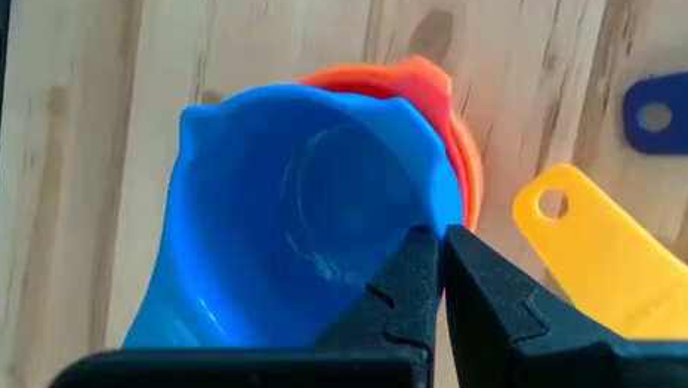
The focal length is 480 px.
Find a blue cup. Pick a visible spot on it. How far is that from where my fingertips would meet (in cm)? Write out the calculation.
Where the fingertips would meet: at (442, 246), depth ≈ 10.9 cm
Blue cup: at (312, 172), depth ≈ 13.6 cm
Forward = object depth − fingertip depth = 13.6 − 10.9 = 2.7 cm
Right of the fingertips ≈ -3.4 cm
Down from the fingertips ≈ -1.6 cm
Total distance = √(forward² + right² + down²) = √(2.7² + (-3.4)² + (-1.6)²) = 4.6 cm
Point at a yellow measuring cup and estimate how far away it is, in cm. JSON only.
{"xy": [628, 282], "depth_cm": 15.2}
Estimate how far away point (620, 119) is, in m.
0.18
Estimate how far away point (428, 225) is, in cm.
10.4
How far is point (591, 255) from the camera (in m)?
0.16
